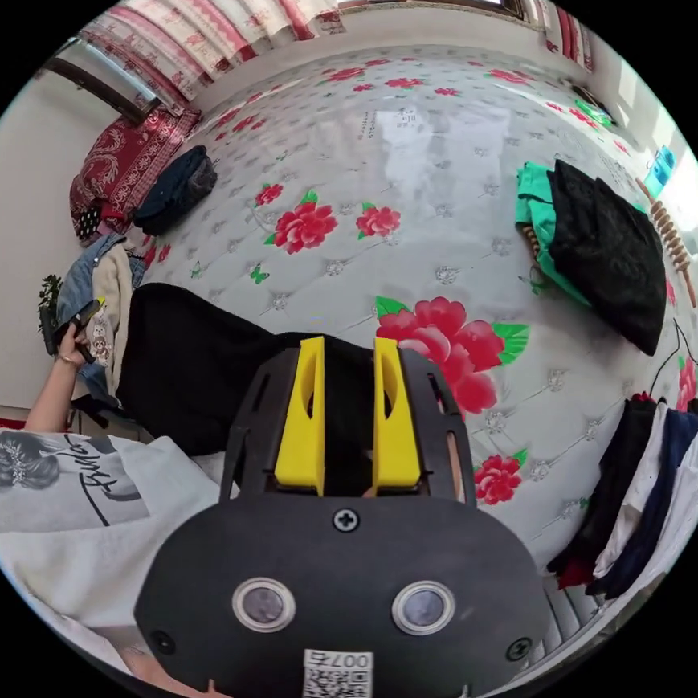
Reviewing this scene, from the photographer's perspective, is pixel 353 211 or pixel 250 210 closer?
pixel 353 211

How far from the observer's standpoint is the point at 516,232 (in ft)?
1.04

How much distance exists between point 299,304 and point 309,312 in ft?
0.10

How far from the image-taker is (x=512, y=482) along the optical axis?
0.26 meters

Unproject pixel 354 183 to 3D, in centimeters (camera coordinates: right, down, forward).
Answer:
(1.6, -37.1, 42.9)

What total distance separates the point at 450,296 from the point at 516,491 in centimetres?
33.1

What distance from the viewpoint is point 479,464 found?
28.1 centimetres

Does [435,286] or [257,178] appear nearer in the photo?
[435,286]

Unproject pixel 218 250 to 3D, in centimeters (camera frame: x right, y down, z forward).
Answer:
(-35.3, -26.8, 51.5)

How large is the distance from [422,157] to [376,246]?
0.28 m

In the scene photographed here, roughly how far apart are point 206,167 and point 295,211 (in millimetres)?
587

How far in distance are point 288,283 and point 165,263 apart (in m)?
0.59

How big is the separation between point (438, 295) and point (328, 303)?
187 millimetres

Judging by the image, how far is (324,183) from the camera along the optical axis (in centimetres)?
45.2

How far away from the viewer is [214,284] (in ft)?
1.61

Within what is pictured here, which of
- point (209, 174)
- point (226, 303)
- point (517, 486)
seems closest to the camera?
point (517, 486)

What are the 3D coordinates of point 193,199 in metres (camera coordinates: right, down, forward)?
(-0.554, -0.539, 0.588)

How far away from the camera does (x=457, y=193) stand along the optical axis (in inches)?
14.17

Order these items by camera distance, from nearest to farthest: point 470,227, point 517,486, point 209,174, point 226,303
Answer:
point 517,486 → point 470,227 → point 226,303 → point 209,174

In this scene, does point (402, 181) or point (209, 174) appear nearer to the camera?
point (402, 181)

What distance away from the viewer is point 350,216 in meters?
0.41

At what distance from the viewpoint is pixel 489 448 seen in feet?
0.92

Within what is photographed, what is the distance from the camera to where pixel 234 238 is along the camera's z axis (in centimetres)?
50.3
